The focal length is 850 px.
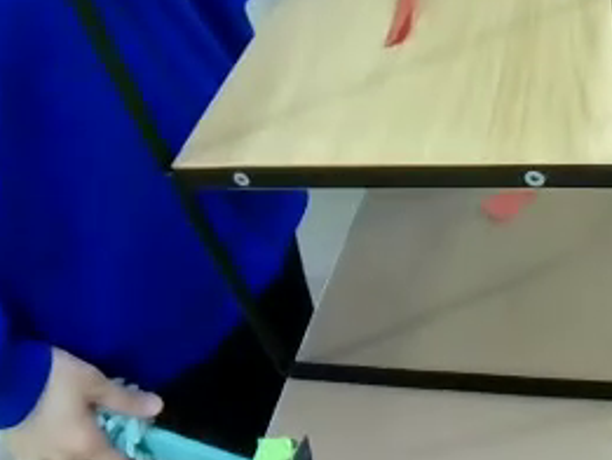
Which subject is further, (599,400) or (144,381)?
(144,381)

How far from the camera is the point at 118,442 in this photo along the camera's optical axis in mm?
627

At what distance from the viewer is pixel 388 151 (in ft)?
1.093

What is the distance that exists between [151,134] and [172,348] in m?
0.349

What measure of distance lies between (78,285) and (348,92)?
0.318 m

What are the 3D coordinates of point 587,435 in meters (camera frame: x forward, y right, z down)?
(0.391, 0.134, 0.102)

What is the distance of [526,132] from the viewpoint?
313 mm

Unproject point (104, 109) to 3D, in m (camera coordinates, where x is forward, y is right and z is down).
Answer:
(0.577, -0.141, -0.081)

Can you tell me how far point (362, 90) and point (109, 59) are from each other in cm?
11.0

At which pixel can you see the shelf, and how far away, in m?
(484, 12), 0.380 m

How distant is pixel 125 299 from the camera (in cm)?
63.5

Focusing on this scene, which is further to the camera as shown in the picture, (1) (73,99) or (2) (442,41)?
(1) (73,99)

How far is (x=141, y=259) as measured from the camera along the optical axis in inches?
24.93

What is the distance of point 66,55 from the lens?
1.803 ft

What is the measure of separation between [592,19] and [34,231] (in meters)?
0.399

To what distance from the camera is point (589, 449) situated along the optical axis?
386 millimetres

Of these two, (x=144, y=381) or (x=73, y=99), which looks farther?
(x=144, y=381)

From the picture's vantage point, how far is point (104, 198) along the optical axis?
598mm
